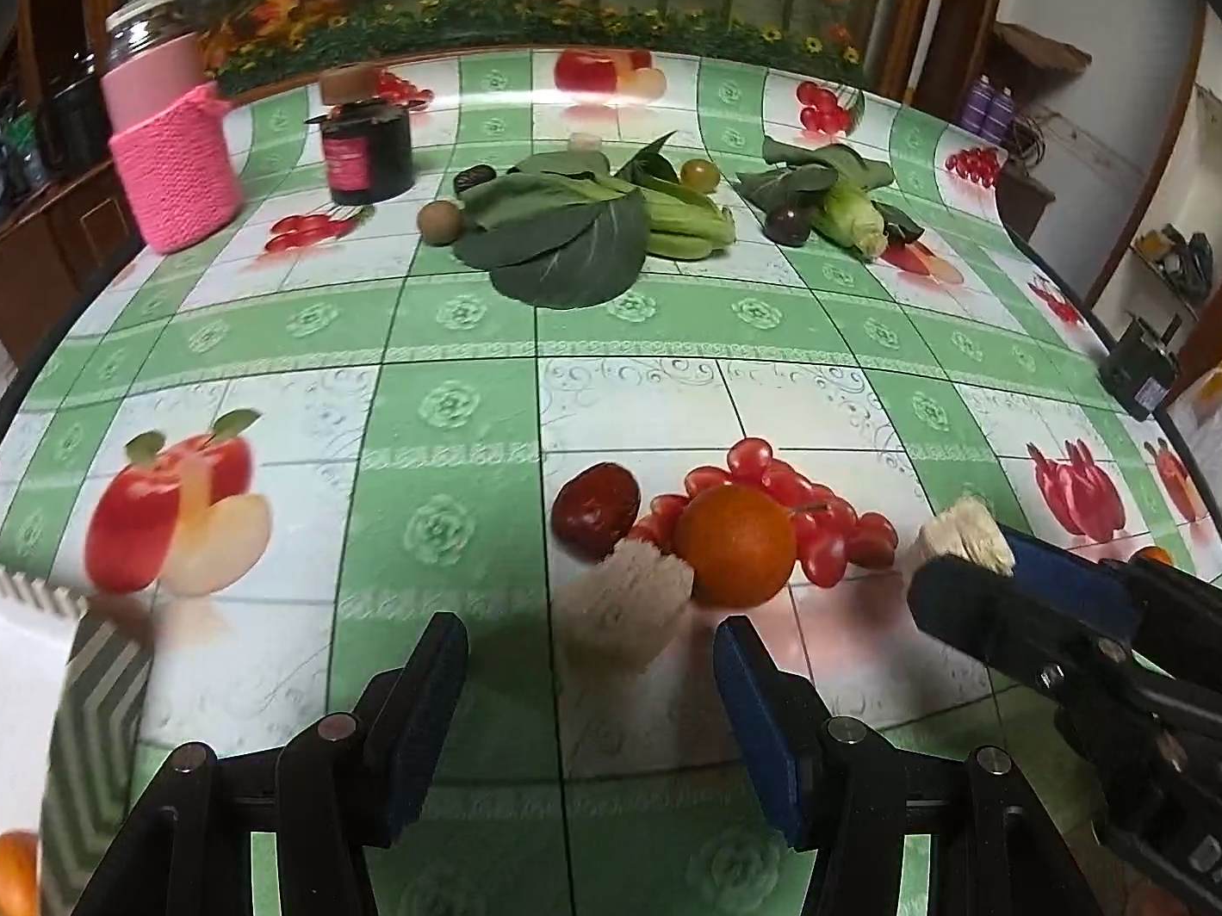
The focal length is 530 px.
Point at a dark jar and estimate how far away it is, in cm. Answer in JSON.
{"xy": [367, 154], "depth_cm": 24.3}
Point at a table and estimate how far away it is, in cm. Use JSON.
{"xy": [457, 421], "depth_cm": 17.1}
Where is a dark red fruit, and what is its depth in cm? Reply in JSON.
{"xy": [595, 498], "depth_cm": 13.8}
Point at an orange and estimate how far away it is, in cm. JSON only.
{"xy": [735, 546], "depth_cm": 12.0}
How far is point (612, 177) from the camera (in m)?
0.23
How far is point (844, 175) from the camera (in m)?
0.26
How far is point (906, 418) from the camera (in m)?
0.19
